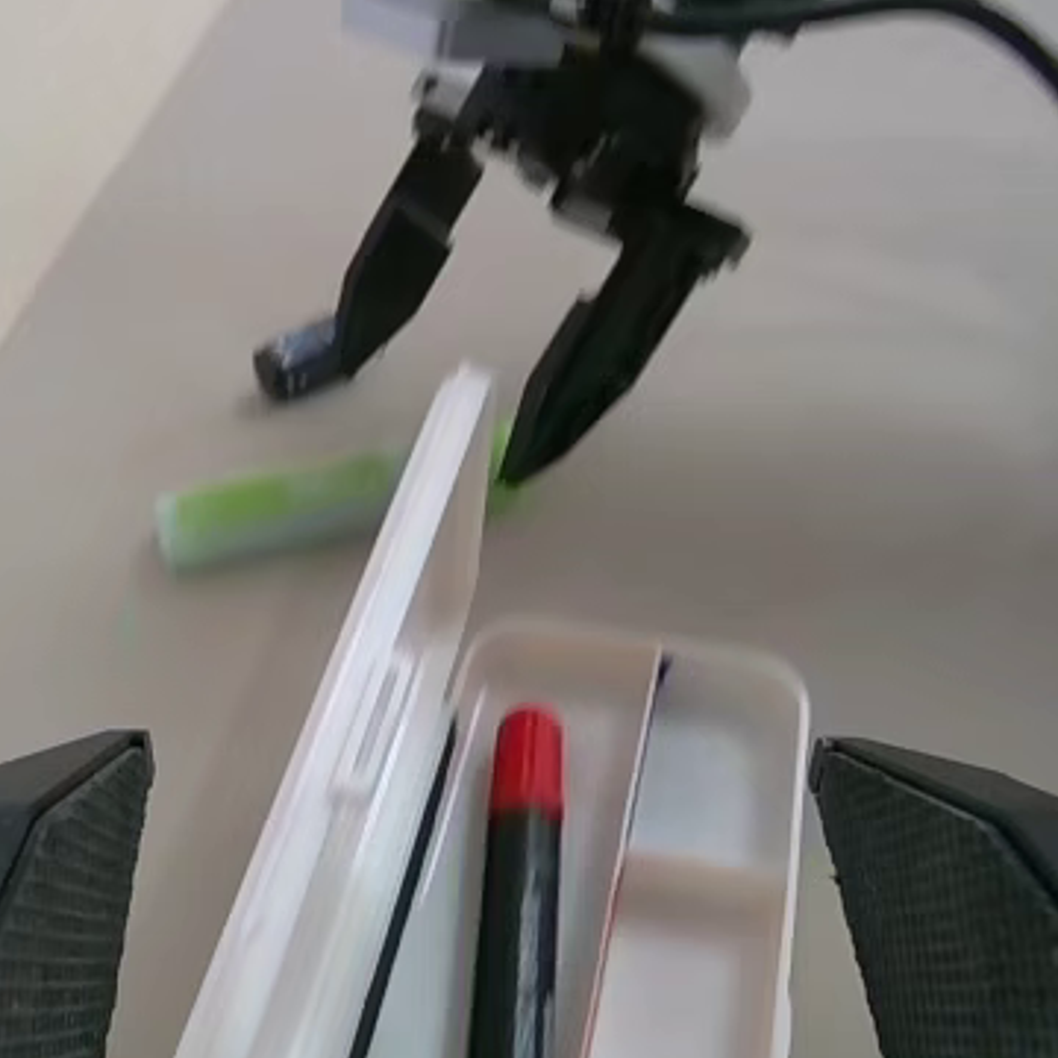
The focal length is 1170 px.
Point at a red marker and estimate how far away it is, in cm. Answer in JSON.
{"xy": [501, 1021], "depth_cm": 23.6}
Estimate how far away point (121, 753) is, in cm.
9.8
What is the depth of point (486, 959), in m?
0.245
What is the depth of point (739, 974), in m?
0.247
